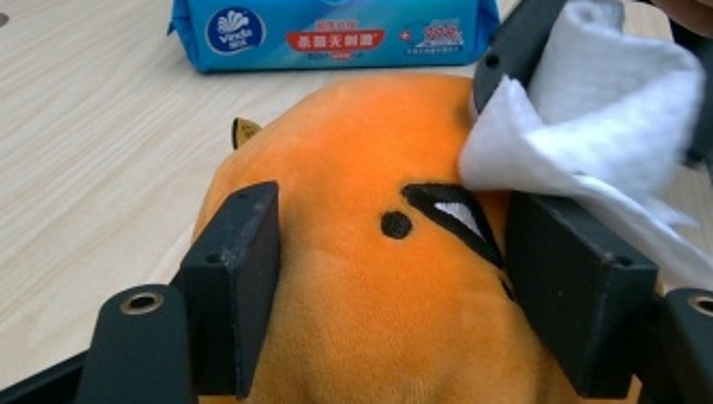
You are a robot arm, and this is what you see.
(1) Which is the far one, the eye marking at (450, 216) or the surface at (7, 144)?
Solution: surface at (7, 144)
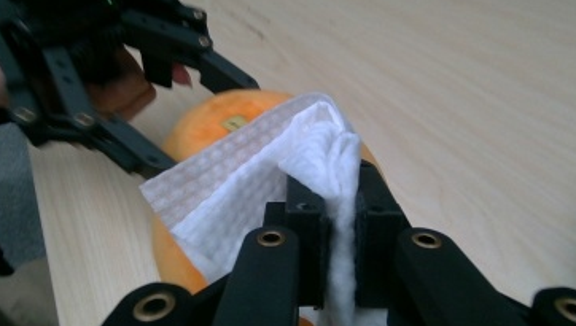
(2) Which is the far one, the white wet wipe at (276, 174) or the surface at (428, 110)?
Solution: surface at (428, 110)
